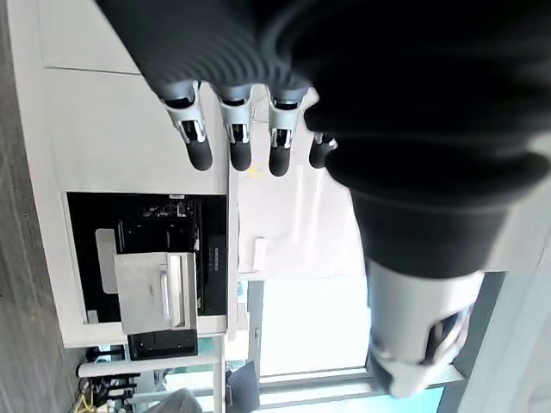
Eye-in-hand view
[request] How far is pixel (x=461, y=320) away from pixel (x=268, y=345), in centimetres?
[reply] 231 centimetres
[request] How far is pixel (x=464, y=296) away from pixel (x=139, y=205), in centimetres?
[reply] 103 centimetres
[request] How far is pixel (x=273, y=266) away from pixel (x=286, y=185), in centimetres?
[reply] 50 centimetres
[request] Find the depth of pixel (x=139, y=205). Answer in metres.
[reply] 0.94 metres
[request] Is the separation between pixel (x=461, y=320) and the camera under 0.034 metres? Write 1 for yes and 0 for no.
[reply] 0
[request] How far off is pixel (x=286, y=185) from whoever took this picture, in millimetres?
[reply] 1484 millimetres
